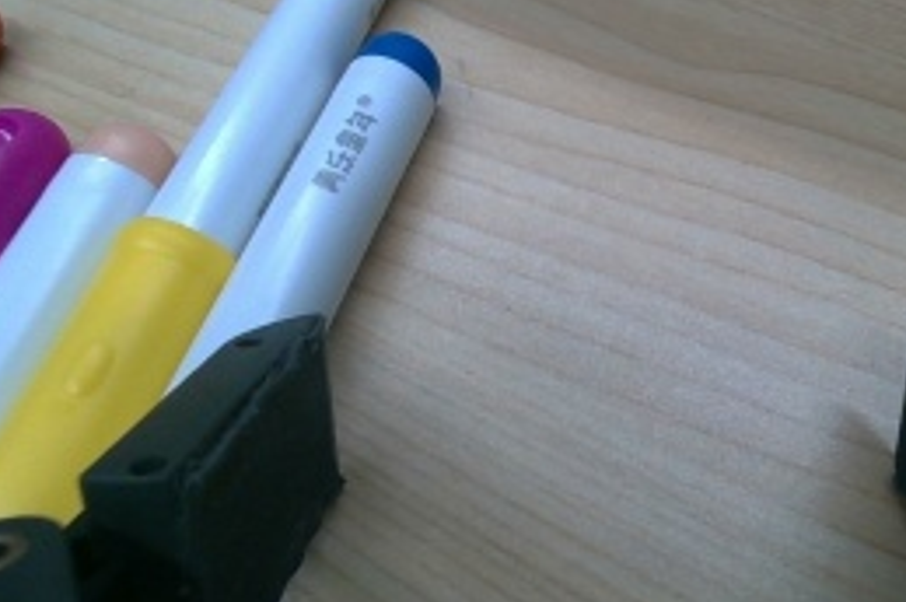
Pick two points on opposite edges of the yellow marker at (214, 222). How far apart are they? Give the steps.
Real size ≈ 1.4 cm
Endpoints: (161, 189), (244, 241)
Size in the image = √((244 - 161)² + (241 - 189)²) = 98 px
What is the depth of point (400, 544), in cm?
9.8
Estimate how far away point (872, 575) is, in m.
0.096
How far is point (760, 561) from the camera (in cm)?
9.7
